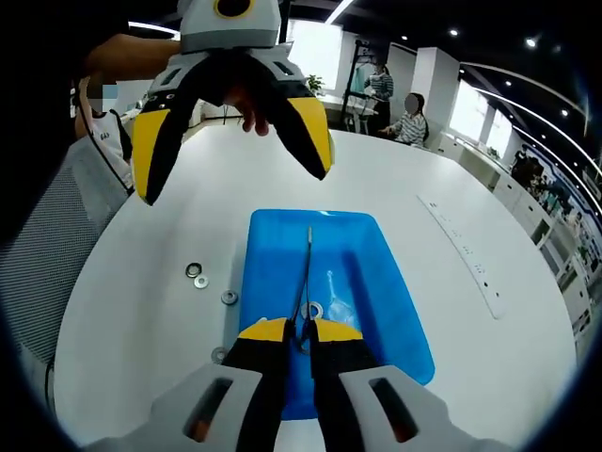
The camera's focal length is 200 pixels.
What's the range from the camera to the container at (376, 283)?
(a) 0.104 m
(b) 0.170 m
b
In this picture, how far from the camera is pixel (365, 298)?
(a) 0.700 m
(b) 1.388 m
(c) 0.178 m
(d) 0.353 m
c
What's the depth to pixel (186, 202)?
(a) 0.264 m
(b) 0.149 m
a
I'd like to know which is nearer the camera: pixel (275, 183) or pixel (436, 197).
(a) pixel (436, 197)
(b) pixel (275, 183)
b
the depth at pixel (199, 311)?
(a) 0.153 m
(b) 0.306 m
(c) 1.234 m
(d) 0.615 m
a
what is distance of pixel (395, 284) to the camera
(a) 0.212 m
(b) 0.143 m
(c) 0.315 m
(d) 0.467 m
b
